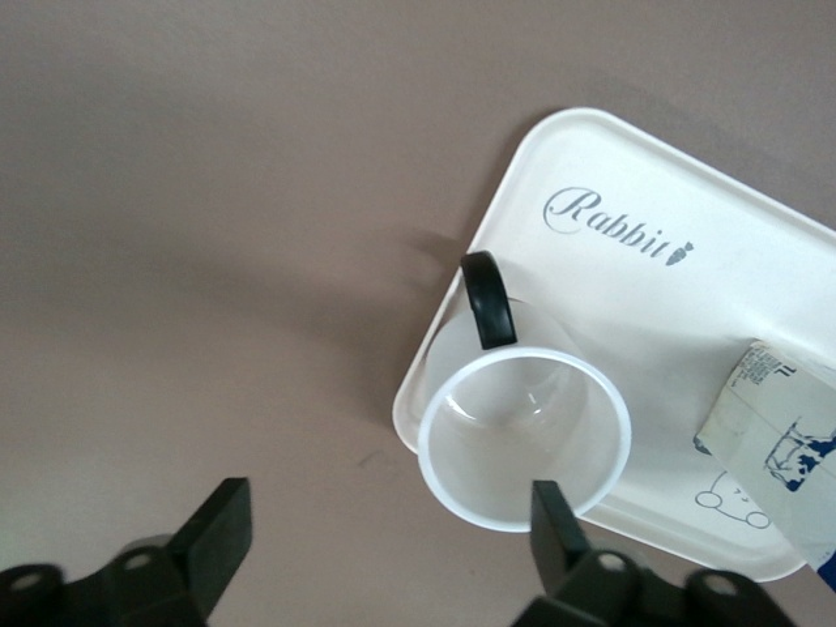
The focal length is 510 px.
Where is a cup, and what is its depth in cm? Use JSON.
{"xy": [520, 412], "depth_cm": 31.4}
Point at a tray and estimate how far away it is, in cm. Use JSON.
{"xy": [666, 264], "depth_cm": 28.5}
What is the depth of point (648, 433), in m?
0.322
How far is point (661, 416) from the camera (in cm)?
31.8
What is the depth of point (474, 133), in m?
0.266
